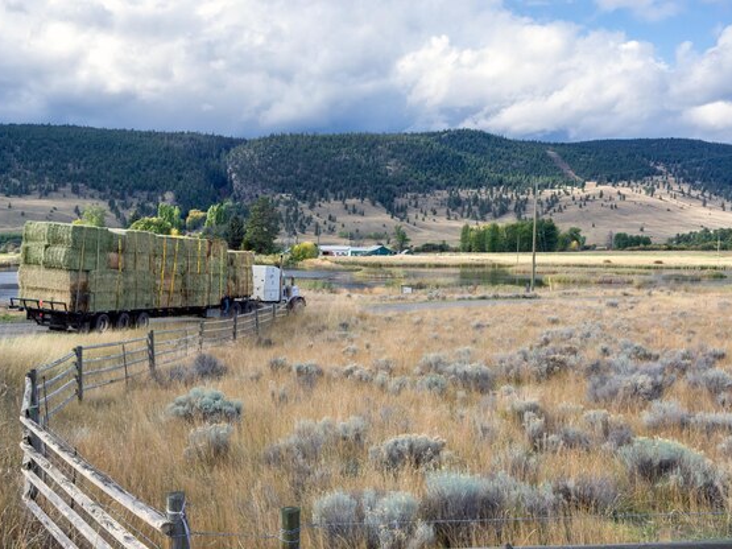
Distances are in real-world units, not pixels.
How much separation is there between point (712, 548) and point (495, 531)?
1.75 metres

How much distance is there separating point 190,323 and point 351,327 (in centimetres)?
771

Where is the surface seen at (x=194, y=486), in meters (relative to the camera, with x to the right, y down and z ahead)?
(-1.68, 2.07, 6.12)

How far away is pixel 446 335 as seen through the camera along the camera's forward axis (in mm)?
21364

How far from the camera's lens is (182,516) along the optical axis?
3.50 meters

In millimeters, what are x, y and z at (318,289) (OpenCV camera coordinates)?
(-4413, 1417, 58305)

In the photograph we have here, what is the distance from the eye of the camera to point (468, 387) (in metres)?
11.7

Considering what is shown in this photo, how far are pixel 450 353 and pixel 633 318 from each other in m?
13.1

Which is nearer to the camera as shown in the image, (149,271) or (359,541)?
(359,541)

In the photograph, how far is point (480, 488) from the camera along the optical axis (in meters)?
5.33

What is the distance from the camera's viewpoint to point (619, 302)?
120ft

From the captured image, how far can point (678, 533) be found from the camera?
5132 millimetres

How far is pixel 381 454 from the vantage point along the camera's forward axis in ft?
22.1

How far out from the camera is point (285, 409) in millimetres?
9292

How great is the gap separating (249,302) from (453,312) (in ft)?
37.5

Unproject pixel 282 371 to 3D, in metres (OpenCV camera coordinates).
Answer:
(-1.80, 2.10, 13.59)

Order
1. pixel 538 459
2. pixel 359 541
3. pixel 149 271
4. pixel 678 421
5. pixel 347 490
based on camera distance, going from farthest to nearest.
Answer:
pixel 149 271, pixel 678 421, pixel 538 459, pixel 347 490, pixel 359 541

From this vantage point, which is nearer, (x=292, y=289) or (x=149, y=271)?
(x=149, y=271)

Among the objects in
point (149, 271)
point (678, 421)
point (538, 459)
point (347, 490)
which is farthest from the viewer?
point (149, 271)

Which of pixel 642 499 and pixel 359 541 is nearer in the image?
pixel 359 541

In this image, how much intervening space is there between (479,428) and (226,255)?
25.5m

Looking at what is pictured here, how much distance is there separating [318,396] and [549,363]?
579cm

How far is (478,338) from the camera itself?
815 inches
